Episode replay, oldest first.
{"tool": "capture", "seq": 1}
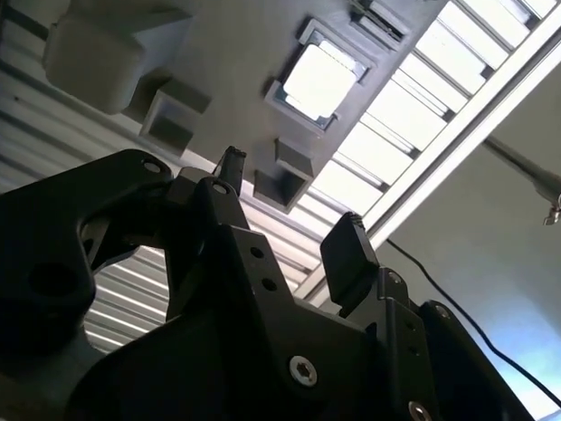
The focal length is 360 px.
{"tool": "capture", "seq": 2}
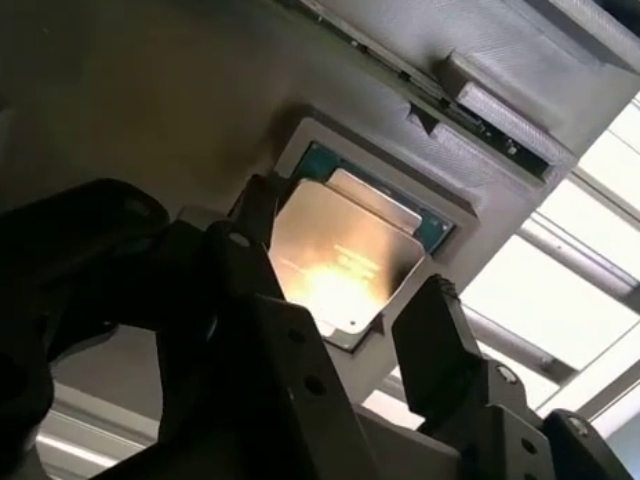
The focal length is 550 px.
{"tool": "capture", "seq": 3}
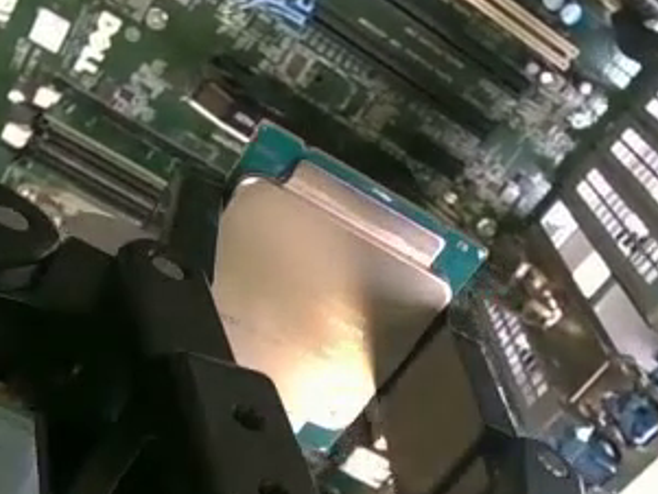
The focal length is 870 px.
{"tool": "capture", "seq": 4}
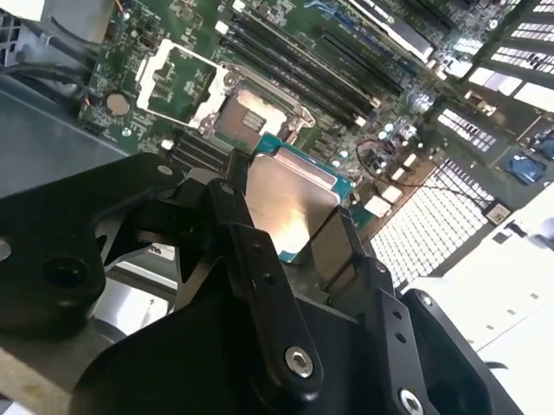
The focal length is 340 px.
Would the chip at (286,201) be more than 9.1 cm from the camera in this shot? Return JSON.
{"estimate": true}
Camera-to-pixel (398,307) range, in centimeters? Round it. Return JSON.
{"estimate_cm": 9}
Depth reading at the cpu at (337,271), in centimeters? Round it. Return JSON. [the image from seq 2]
{"estimate_cm": 15}
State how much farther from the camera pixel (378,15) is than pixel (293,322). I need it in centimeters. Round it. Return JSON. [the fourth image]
{"estimate_cm": 15}
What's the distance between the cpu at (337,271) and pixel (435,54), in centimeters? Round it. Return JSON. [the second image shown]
{"estimate_cm": 6}
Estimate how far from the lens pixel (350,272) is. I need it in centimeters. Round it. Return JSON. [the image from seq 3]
{"estimate_cm": 14}
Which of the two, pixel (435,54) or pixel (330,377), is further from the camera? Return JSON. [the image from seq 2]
{"estimate": "pixel (435,54)"}
